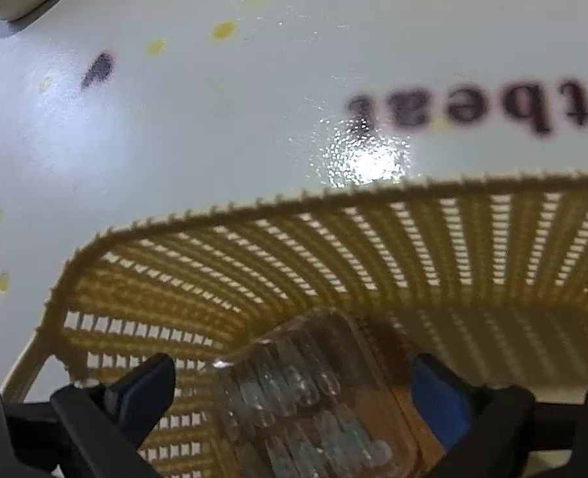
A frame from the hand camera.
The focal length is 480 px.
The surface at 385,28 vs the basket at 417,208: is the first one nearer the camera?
Nope
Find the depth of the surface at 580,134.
Approximately 17.7 cm
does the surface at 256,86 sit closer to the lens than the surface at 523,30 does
Nope
